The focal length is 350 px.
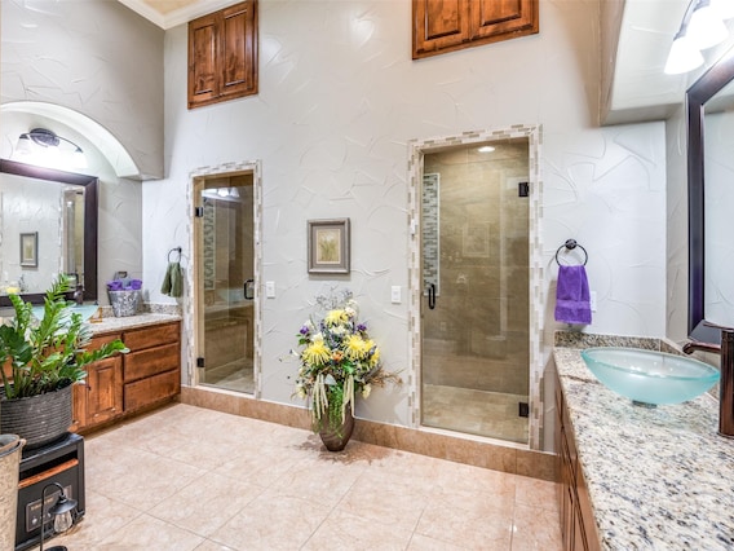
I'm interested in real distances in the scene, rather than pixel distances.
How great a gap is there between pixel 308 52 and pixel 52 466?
3334mm

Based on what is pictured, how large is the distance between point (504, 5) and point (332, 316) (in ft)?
8.06

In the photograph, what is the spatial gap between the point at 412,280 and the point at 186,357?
8.22 ft

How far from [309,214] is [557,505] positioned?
2.64 meters

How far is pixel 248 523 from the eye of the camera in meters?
1.95

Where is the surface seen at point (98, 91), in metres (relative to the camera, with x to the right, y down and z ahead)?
(-2.39, -1.64, 3.20)

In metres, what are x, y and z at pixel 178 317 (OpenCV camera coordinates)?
(-1.90, 0.43, 3.62)

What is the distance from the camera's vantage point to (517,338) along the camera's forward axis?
360 centimetres

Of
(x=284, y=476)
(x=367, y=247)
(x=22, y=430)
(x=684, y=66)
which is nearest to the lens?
(x=684, y=66)

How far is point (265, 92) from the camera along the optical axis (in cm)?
320

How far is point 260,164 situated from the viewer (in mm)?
3220

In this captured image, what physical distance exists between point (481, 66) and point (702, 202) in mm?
1587

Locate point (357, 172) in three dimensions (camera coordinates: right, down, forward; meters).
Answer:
(-0.08, -0.82, 2.84)

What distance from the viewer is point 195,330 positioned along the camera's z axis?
3.61m

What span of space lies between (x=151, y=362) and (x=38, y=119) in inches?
91.0

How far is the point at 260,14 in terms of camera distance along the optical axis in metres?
3.21

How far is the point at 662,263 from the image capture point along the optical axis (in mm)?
2095

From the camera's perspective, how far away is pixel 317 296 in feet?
9.88

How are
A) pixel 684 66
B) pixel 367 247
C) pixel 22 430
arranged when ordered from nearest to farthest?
pixel 684 66, pixel 22 430, pixel 367 247

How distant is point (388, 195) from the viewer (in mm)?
2725

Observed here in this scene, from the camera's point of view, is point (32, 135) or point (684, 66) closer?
point (684, 66)

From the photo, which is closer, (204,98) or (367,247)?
(367,247)
